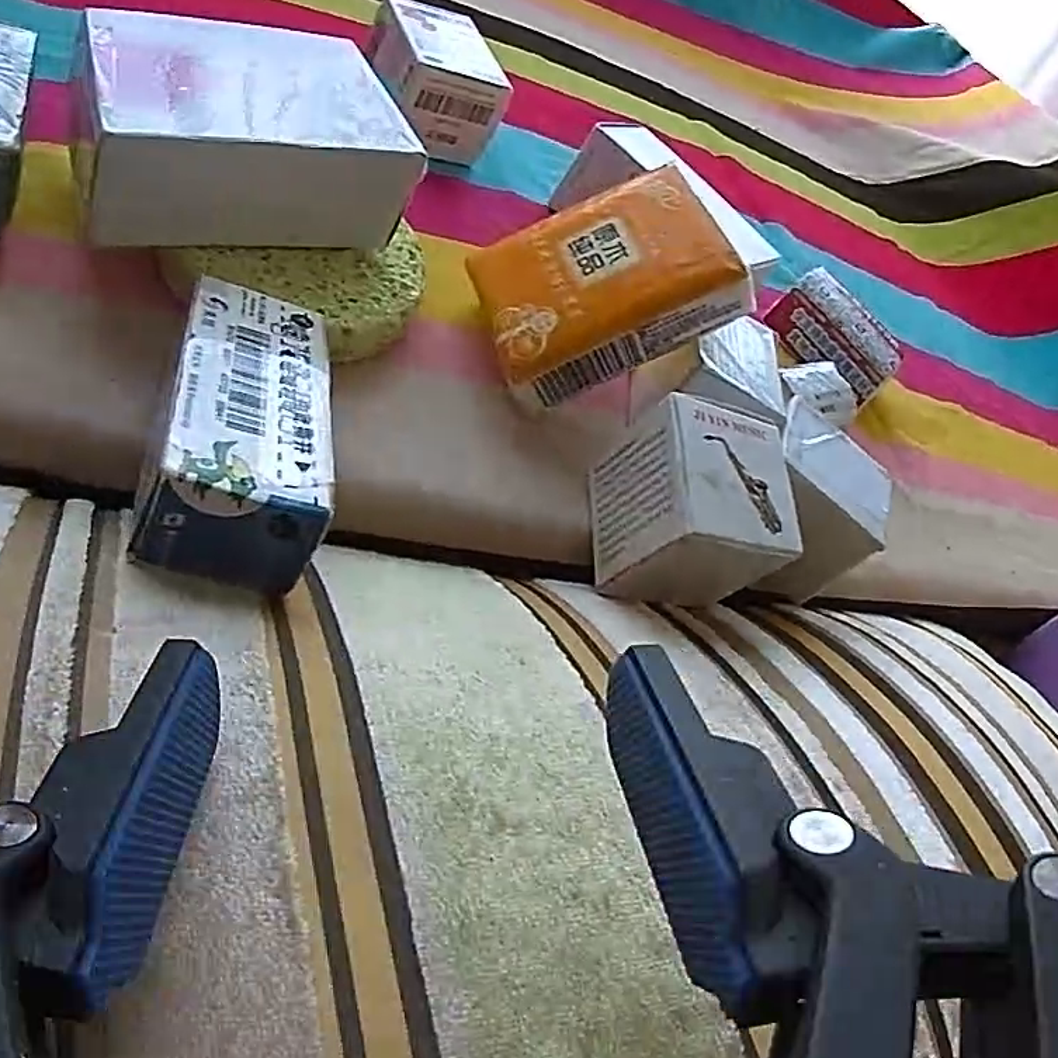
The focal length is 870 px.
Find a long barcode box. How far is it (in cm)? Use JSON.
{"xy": [239, 478], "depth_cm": 14.8}
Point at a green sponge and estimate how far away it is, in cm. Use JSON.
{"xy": [364, 294], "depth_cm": 22.8}
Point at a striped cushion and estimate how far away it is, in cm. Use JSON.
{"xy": [410, 1036], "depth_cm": 9.2}
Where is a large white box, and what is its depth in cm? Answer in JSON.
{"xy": [208, 135], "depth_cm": 18.9}
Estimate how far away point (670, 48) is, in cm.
58.8
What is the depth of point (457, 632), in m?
0.171
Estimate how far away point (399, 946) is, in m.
0.104
